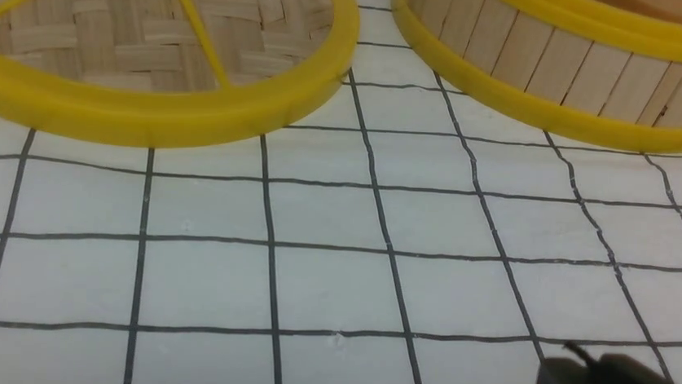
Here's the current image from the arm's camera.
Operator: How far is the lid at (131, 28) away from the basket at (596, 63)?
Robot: About 21cm, straight-line.
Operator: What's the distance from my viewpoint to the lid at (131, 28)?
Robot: 31cm.
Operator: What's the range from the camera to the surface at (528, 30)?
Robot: 35cm, roughly.
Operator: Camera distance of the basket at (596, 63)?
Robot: Maybe 35cm.
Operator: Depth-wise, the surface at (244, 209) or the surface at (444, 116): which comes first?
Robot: The surface at (244, 209) is closest.
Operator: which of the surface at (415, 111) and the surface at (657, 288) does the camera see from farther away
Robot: The surface at (415, 111) is further.
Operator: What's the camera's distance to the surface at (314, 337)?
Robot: 25cm from the camera.
